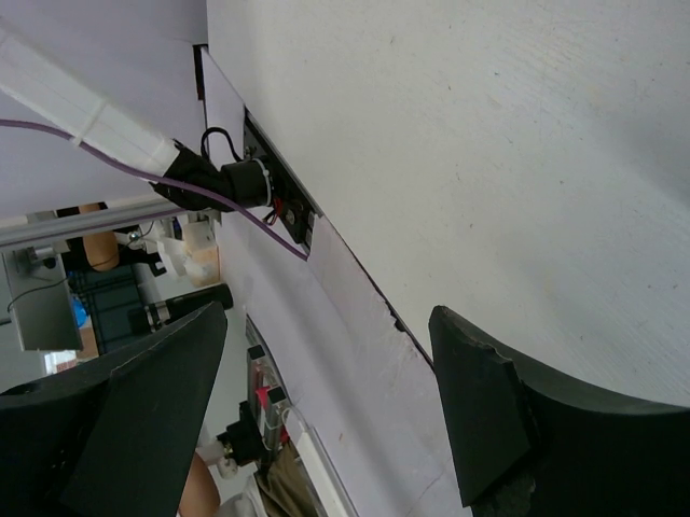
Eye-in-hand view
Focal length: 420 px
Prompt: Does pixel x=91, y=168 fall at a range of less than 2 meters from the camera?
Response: yep

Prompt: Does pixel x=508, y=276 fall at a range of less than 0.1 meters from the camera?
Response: nope

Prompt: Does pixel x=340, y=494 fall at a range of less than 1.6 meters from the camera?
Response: yep

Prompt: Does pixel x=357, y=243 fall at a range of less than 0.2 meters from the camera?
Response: nope

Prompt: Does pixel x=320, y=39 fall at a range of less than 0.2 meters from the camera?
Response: nope

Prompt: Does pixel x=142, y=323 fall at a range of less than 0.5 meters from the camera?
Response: nope

